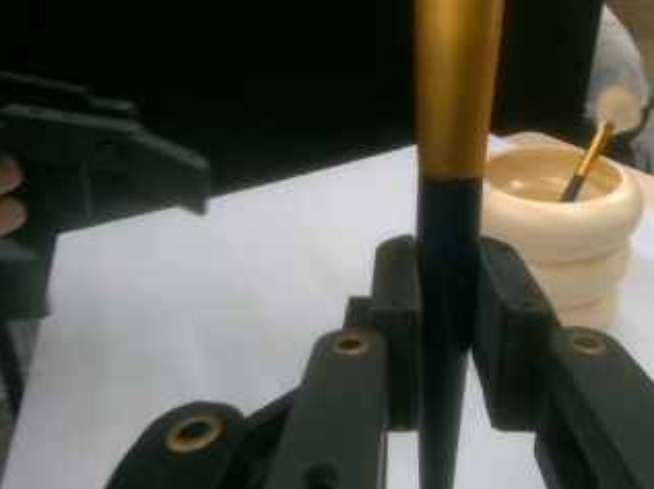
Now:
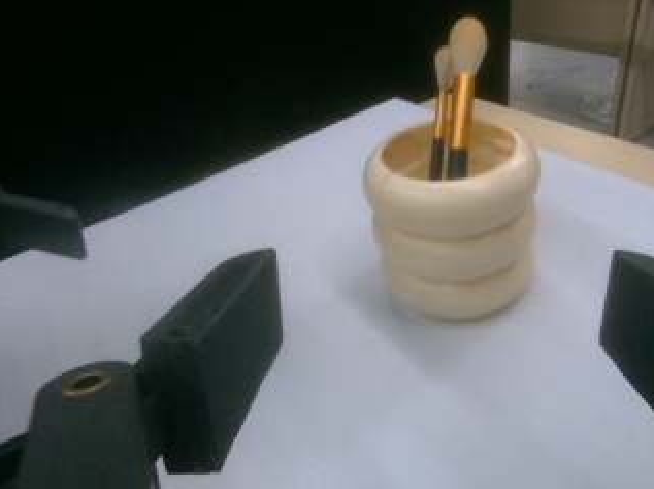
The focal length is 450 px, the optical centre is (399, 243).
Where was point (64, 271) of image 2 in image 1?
[152, 243]
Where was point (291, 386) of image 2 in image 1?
hidden
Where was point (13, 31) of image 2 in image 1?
[153, 25]
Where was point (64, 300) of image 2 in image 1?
[149, 269]
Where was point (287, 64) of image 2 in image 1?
[381, 84]
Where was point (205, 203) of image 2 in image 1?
[286, 201]
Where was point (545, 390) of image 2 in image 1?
hidden
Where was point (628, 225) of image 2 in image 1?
out of view
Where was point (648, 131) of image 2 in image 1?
out of view
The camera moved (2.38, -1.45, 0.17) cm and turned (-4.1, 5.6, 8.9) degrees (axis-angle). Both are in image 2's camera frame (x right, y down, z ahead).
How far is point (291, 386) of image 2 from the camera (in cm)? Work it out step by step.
Same point in image 1: hidden, so can't triangulate
Estimated depth ~ 26.2 cm
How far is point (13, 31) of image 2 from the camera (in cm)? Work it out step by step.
Same point in image 1: (153, 25)
Lens distortion: small
Without the rotation = (153, 25) rotated by (4.1, -5.6, -8.9) degrees = (44, 17)
Shift in x = 44 - 13 = 31 px
Pixels from centre = 44 - 399 = -355 px
Depth = (focal length * move right - pixels from centre * move ahead) / shift = (450 * 2.38 - (-355) * 0.17) / 31 = (1071 - (-60.35)) / 31 = 1131.35 / 31 = 36.5 cm
